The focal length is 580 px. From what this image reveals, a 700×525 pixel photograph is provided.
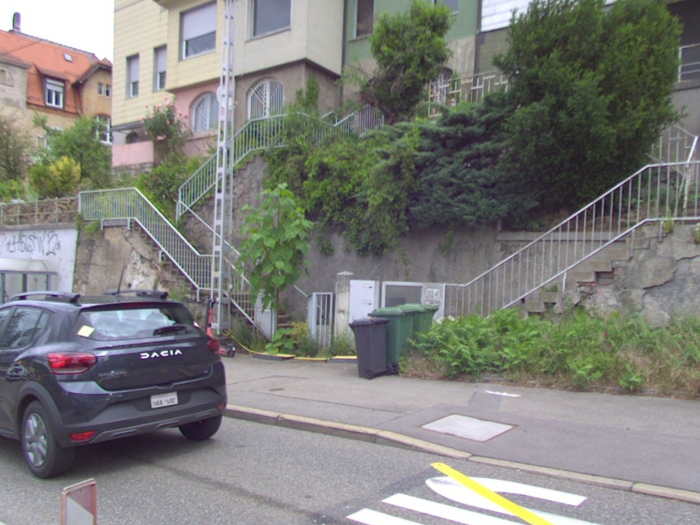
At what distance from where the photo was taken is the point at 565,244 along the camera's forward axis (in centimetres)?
1104

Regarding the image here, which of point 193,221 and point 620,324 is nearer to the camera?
point 620,324

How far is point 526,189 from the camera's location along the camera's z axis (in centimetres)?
1126

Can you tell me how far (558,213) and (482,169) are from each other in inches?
69.7

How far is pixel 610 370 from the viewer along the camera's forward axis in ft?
24.6

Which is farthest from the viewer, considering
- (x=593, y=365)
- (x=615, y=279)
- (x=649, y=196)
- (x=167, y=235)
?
(x=167, y=235)

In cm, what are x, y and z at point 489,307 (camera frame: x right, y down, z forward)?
(287, 89, 1192)

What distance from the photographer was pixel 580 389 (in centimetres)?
759

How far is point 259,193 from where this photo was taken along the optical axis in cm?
1606

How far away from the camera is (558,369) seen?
7.89 metres

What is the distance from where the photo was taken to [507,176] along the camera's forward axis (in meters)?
10.8

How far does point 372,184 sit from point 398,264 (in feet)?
7.58

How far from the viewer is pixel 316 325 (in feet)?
41.1

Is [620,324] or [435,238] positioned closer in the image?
[620,324]

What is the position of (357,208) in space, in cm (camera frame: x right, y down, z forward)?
(17, -126, 1409)

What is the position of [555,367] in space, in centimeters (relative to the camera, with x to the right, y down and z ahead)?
(286, 141, 797)

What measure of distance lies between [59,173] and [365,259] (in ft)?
43.5

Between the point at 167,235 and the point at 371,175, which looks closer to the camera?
the point at 371,175

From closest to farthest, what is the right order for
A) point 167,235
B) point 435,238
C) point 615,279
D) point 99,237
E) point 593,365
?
point 593,365 < point 615,279 < point 435,238 < point 167,235 < point 99,237

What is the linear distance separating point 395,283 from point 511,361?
470cm

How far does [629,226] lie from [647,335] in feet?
12.2

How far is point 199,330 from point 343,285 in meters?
9.62

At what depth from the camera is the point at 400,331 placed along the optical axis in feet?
30.6
